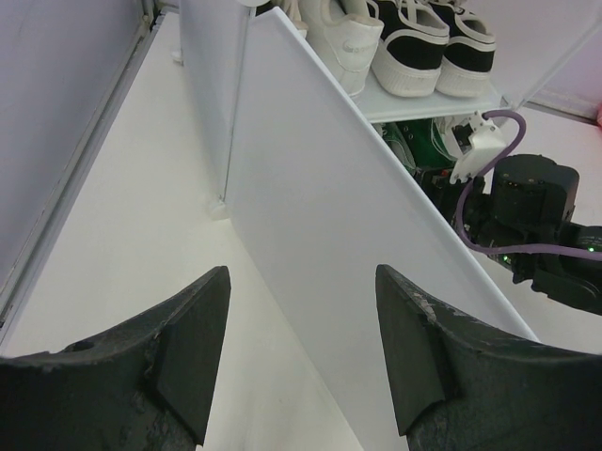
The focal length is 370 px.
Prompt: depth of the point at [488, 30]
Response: Close to 17.8 in.

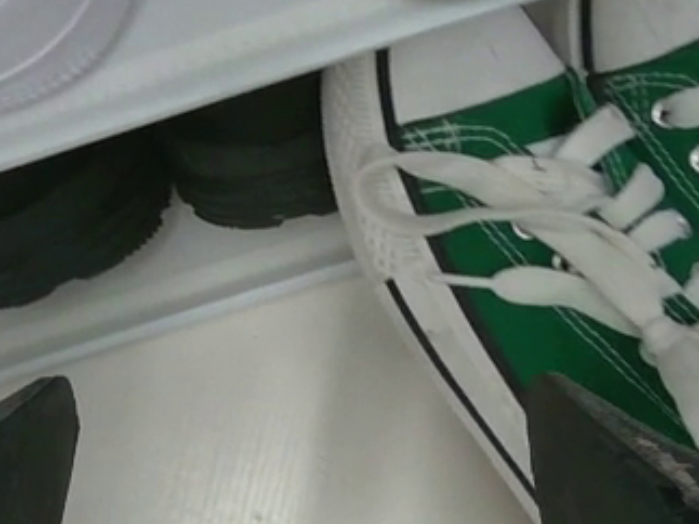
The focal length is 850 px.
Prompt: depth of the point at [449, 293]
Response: Close to 9.1 in.

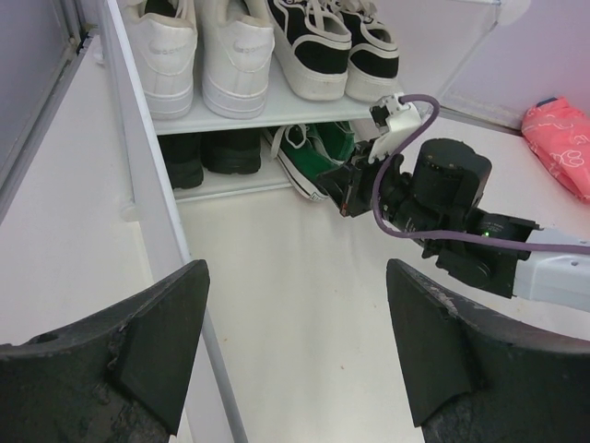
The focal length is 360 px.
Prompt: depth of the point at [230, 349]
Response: Close to 17.2 in.

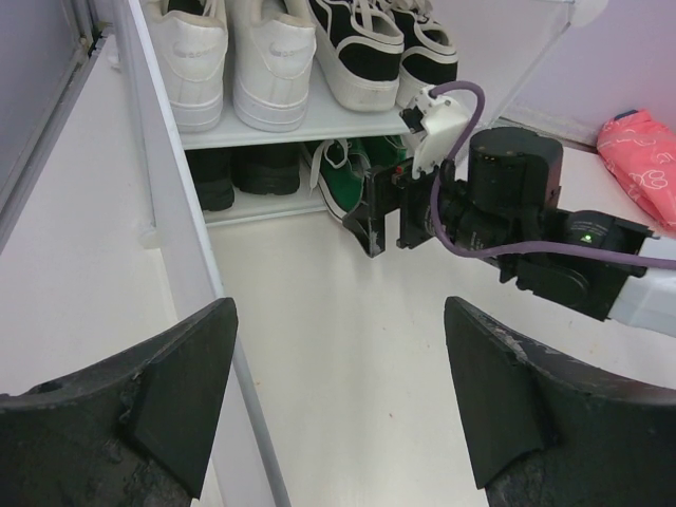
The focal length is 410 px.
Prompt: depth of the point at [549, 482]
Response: Close to 2.9 in.

